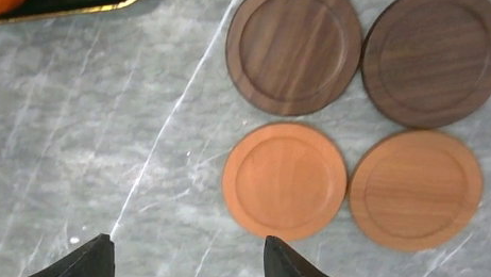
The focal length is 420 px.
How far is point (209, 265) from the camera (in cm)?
34.0
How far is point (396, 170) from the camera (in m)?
0.29
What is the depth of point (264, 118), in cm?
30.1
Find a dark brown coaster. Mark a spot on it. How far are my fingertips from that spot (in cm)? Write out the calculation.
Where the fingertips would meet: pixel (187, 242), depth ≈ 14.9 cm
Dark brown coaster: pixel (294, 35), depth ≈ 27.6 cm
Forward = object depth - fingertip depth = 27.6 - 14.9 = 12.7 cm
Right of the fingertips ≈ 6.7 cm
Down from the fingertips ≈ -12.1 cm
Straight-line distance = √(forward² + right² + down²) = √(12.7² + 6.7² + (-12.1)²) = 18.8 cm
